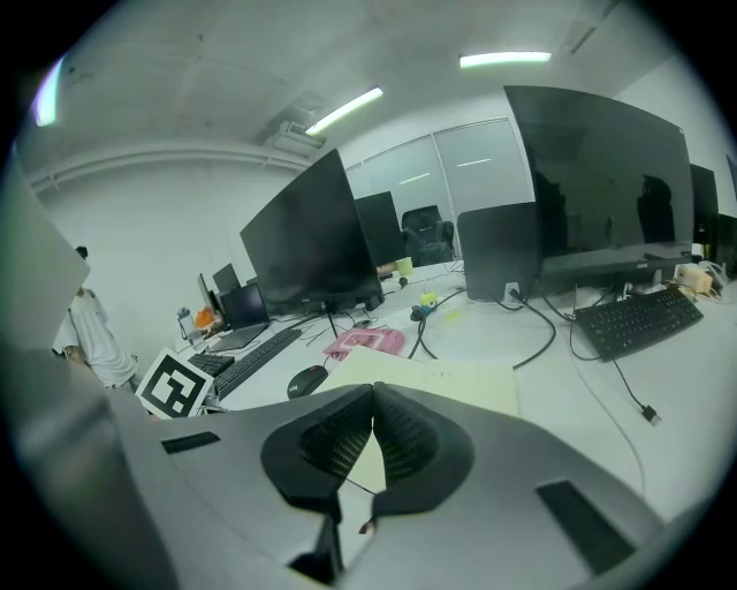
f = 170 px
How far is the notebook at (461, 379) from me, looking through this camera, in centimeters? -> 22.8 cm
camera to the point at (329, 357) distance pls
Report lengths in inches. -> 16.5 in
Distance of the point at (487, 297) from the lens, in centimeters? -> 44.2 cm
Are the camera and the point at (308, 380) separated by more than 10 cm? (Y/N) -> Y
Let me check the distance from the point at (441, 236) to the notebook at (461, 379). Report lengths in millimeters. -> 1403 mm
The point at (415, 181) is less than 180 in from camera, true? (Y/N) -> Y
